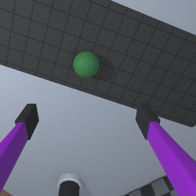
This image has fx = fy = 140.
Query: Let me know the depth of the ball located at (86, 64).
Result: Close to 30.5 cm.
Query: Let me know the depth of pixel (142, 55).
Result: Close to 36.6 cm.
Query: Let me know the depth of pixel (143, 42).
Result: Close to 35.2 cm.
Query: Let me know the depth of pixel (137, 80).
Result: Close to 39.5 cm.
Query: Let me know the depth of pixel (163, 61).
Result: Close to 37.7 cm.
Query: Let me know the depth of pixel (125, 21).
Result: Close to 32.7 cm.
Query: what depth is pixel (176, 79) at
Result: Approximately 40.3 cm.
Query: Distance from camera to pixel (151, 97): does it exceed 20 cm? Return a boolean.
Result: True
